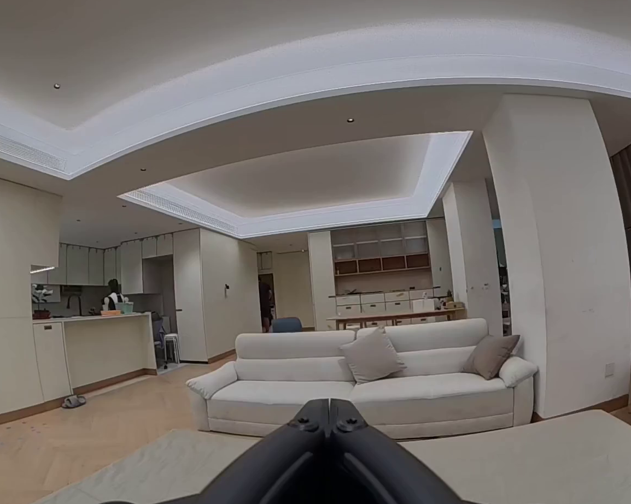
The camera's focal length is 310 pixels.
**Question:** How far is the point at (133, 395) from where the picture was taken? Roughly is fine.
**Answer:** Around 10ft.

**Question:** What is the depth value of the point at (148, 436)? Roughly is fine.
**Answer:** Around 7ft.

**Question:** I want to know how far the point at (392, 334) is from the camera. Roughly is fine.
**Answer:** Around 8ft.

**Question:** How far from the camera would you say the point at (382, 374) is? Roughly is fine.
**Answer:** Around 8ft.

**Question:** In terms of distance from the camera, does the point at (447, 304) exceed the point at (164, 473)? Return a boolean.
**Answer:** True

